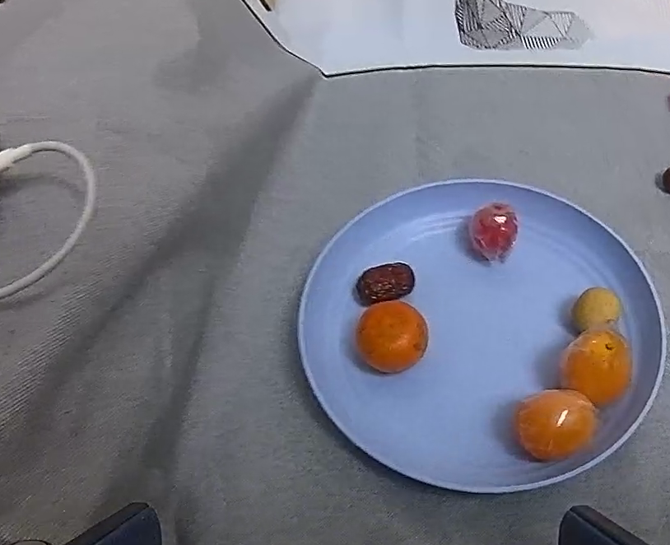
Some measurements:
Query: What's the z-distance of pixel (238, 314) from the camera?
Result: 0.356 metres, roughly.
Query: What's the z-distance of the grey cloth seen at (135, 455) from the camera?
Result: 0.236 metres, roughly.
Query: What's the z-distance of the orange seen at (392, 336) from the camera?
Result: 0.310 metres, roughly.
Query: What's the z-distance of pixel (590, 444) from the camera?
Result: 0.271 metres, roughly.
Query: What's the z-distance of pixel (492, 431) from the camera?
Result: 0.297 metres, roughly.
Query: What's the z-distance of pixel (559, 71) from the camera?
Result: 0.483 metres, roughly.
